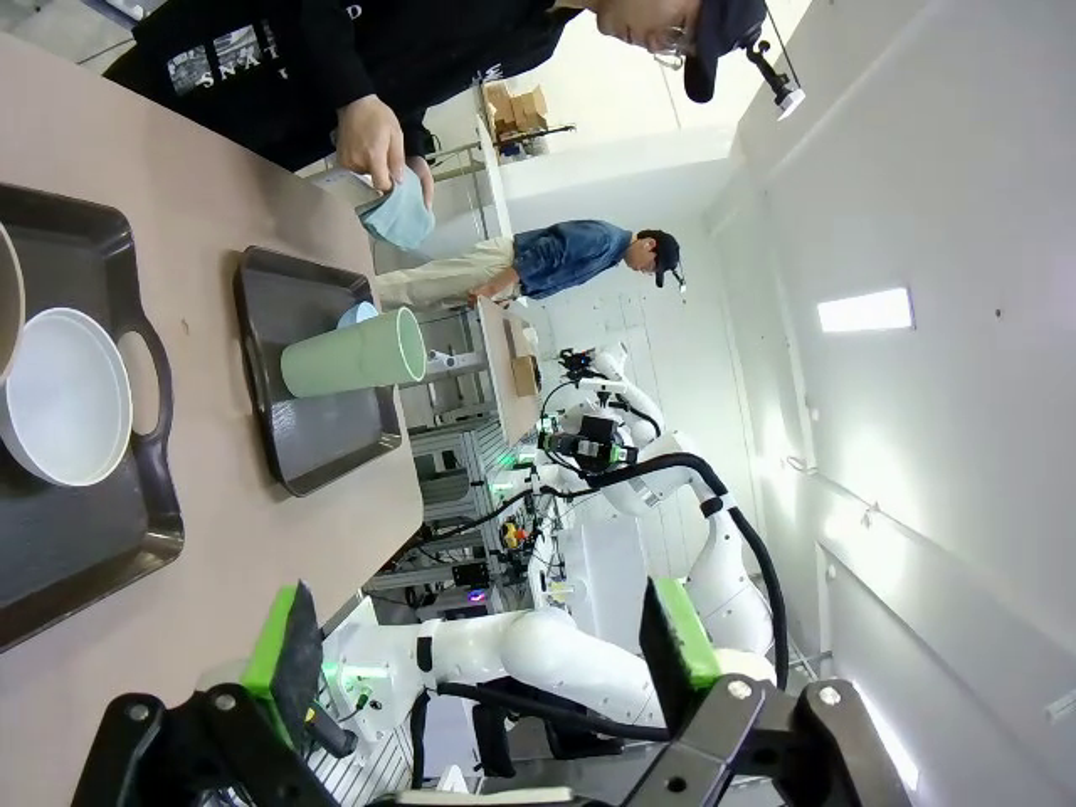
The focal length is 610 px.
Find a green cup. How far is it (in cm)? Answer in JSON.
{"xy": [379, 352], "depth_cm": 65.2}
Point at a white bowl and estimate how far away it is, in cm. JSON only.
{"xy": [64, 402], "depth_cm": 34.2}
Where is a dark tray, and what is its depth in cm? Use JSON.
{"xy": [76, 545], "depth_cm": 34.2}
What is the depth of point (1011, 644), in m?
1.783
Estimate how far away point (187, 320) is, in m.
0.525
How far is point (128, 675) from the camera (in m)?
0.360
